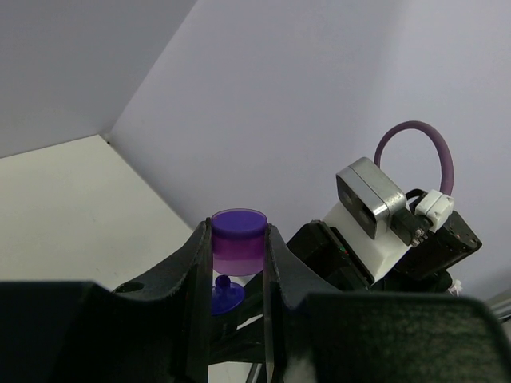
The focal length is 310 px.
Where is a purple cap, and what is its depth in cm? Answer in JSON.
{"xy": [238, 229], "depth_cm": 13.5}
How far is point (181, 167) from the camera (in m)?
0.877
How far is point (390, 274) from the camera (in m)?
0.279
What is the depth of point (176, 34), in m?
0.750
